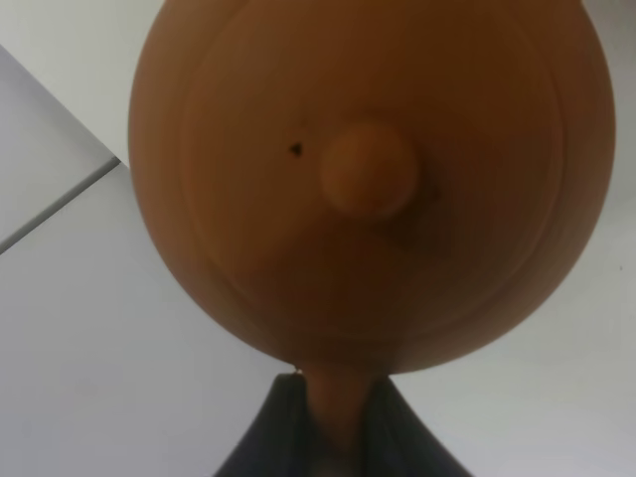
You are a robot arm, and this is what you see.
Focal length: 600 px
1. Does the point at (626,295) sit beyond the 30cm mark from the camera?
no
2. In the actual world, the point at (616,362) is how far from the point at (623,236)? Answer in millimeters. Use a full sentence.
The point at (616,362) and the point at (623,236) sit about 67mm from each other.
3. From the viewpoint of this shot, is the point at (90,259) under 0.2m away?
no
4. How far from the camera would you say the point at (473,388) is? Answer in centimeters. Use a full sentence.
Looking through the camera, the point at (473,388) is about 29.2cm away.
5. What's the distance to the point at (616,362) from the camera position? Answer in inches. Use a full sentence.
From the viewpoint of this photo, the point at (616,362) is 9.1in away.
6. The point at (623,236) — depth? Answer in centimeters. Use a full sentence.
From the viewpoint of this photo, the point at (623,236) is 18.9cm away.
